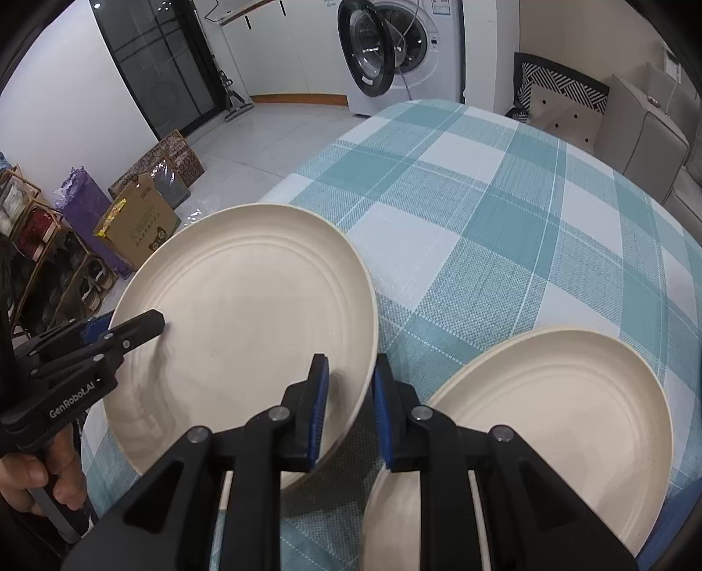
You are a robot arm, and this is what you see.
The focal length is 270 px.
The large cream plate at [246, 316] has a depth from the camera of 16.4 cm.
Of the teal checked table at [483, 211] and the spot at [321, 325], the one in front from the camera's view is the spot at [321, 325].
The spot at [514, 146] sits 23.9 cm from the camera.
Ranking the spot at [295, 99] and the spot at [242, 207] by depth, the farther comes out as the spot at [295, 99].
